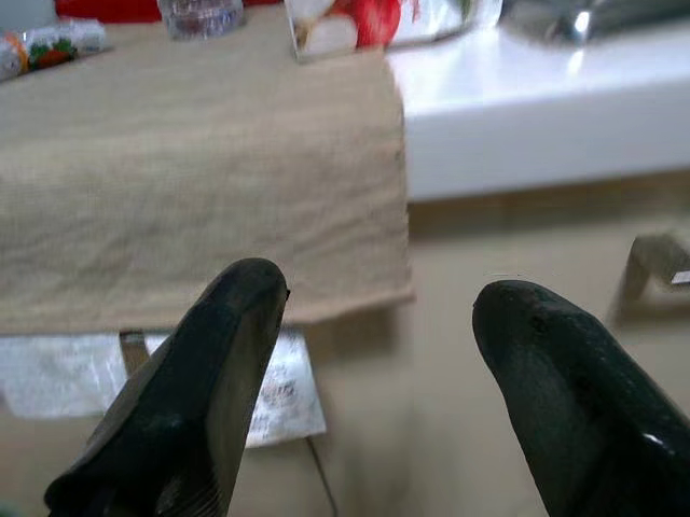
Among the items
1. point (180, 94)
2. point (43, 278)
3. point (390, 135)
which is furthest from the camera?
point (180, 94)

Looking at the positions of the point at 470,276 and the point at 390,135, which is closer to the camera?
the point at 390,135

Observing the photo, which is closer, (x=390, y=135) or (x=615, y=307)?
(x=390, y=135)

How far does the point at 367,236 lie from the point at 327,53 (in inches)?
4.28

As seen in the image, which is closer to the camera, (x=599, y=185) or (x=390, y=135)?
(x=390, y=135)

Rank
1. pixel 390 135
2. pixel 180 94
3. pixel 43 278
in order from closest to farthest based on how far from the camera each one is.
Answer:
pixel 390 135
pixel 43 278
pixel 180 94

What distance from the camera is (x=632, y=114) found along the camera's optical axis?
15.2 cm

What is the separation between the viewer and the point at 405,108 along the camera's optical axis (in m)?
0.156

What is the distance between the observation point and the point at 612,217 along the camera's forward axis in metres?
0.192

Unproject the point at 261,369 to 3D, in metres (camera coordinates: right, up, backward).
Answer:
(-0.017, -0.025, -0.091)

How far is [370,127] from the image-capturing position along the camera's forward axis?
14.9cm

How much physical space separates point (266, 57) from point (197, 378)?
22.0 cm

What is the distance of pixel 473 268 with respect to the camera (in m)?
0.209

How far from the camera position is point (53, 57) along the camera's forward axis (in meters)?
0.323

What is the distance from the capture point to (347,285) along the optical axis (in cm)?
17.3

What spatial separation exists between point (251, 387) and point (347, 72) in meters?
0.154

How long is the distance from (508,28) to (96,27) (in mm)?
311

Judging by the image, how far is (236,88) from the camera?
0.199 meters

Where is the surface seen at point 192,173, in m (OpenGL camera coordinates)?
(-0.054, 0.028, -0.155)

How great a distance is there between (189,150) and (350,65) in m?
0.089

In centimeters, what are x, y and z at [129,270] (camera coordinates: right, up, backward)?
(-8.7, -0.8, -17.5)

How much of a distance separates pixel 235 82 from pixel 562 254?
17.6cm

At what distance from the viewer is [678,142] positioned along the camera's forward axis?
0.519ft
